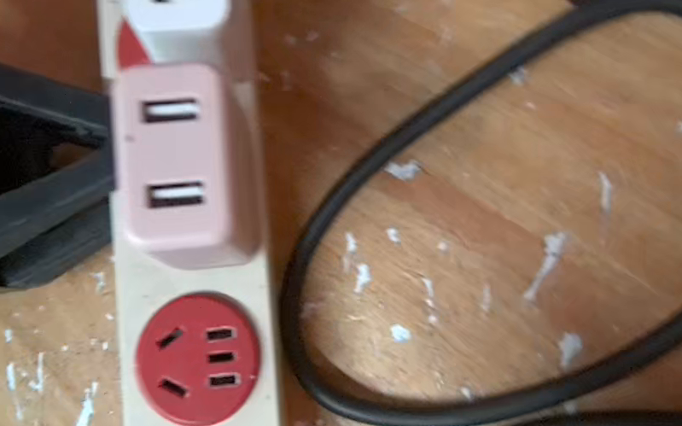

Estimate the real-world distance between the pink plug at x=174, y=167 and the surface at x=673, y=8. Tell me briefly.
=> Somewhere around 140 millimeters.
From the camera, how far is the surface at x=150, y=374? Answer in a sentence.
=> It's 165 millimeters away.
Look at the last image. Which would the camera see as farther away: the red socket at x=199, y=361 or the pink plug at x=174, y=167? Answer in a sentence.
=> That's the red socket.
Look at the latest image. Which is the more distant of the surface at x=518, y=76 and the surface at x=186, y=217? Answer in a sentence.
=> The surface at x=518, y=76 is more distant.
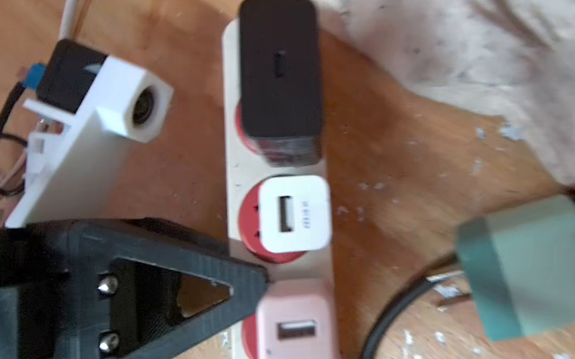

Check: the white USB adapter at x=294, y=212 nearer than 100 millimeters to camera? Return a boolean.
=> false
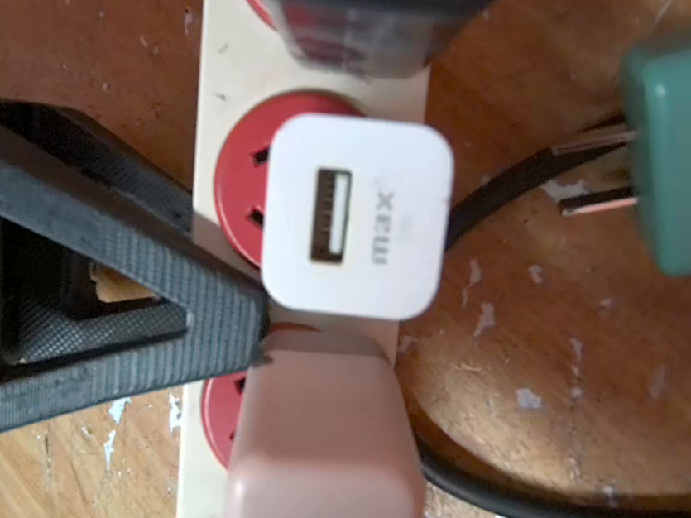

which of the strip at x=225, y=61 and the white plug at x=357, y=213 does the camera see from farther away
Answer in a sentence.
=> That would be the strip.
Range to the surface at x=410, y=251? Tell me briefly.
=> Roughly 83 millimeters.
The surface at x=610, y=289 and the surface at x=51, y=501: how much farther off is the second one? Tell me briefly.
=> Close to 68 millimeters.
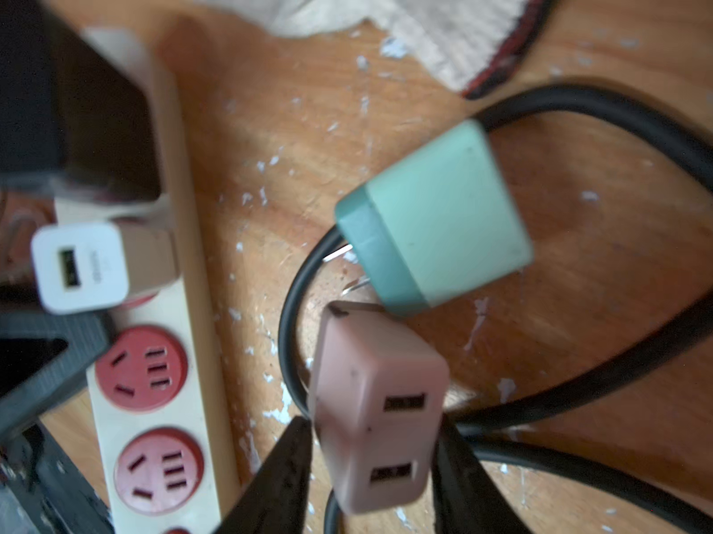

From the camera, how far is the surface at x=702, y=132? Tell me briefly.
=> Roughly 75 millimeters.
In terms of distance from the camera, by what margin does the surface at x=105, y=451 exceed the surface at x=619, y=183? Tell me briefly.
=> By about 63 millimeters.
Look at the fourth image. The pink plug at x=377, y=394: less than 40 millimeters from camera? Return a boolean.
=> false
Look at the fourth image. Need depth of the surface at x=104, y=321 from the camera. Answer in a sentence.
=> The depth is 125 millimeters.
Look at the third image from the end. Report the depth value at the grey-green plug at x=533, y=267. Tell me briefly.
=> Roughly 128 millimeters from the viewpoint.
